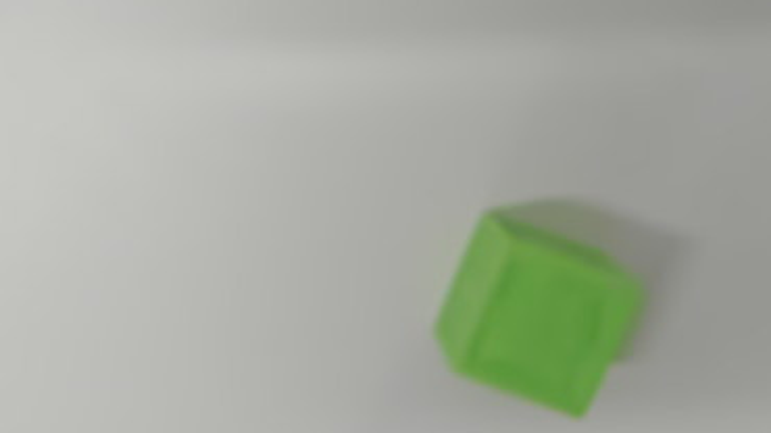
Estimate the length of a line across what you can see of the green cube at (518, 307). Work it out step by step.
Physical size ≈ 7.0 cm
Edge pixels: (455, 281), (621, 349)
Apparent size = √((621 - 455)² + (349 - 281)²) = 179 px
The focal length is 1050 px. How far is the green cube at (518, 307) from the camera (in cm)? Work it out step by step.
Depth = focal length × physical size / apparent size = 1050 × 7.0 / 179 = 41.1 cm
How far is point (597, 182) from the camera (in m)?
0.433
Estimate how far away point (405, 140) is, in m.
0.429
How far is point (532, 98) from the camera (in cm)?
42.6
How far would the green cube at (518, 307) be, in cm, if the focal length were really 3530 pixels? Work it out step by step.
Depth = focal length × physical size / apparent size = 3530 × 7.0 / 179 = 138.0 cm
